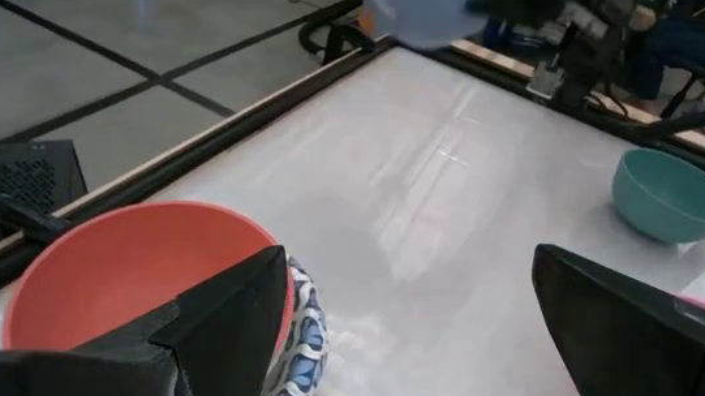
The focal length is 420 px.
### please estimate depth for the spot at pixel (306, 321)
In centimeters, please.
29.9

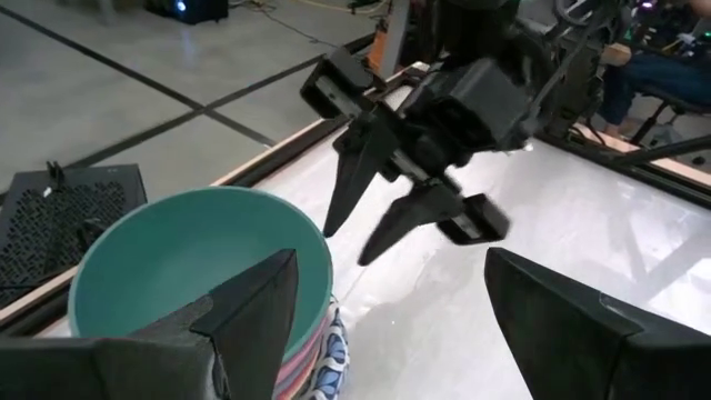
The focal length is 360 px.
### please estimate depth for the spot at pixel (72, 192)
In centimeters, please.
71.6

